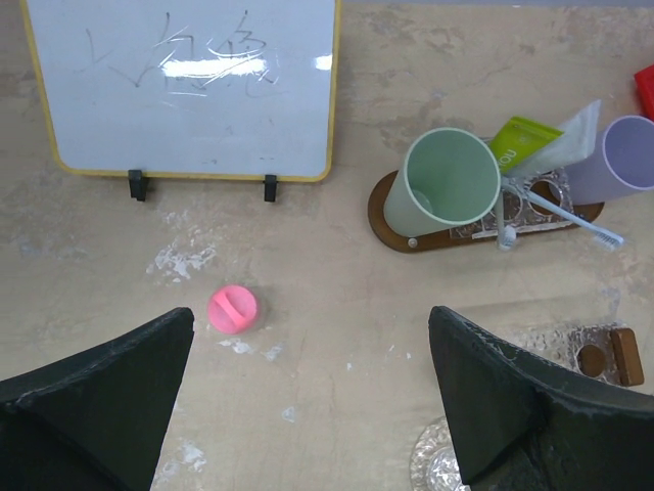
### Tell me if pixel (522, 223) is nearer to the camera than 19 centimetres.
no

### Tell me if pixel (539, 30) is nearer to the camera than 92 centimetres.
yes

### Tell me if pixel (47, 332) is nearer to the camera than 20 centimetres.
no

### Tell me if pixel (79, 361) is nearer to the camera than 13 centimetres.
yes

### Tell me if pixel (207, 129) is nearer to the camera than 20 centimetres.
no

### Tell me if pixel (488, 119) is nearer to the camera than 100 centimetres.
yes

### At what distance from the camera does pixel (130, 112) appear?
around 41.2 centimetres

